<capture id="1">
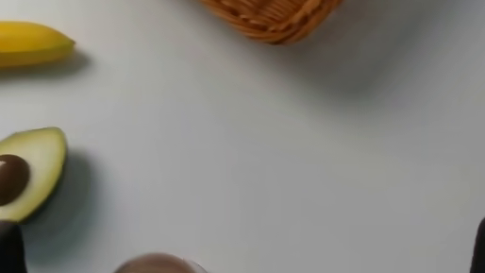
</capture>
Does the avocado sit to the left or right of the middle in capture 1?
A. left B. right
A.
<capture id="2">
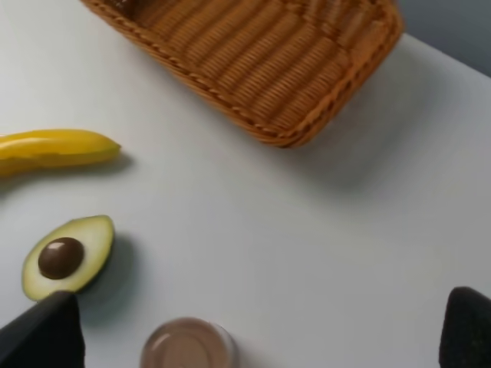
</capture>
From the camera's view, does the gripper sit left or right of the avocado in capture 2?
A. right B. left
A.
